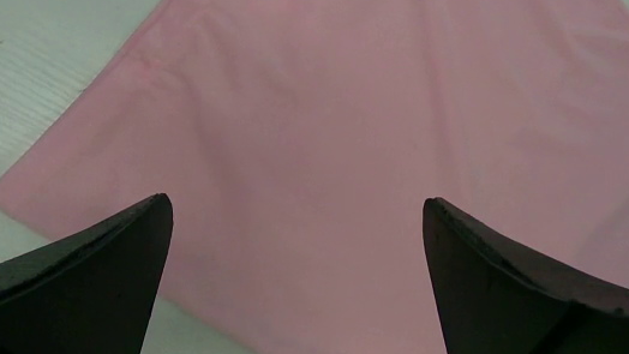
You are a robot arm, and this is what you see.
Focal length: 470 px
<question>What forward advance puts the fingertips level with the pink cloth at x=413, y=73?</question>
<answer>0.184 meters</answer>
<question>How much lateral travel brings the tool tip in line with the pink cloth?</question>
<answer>0.075 meters right</answer>
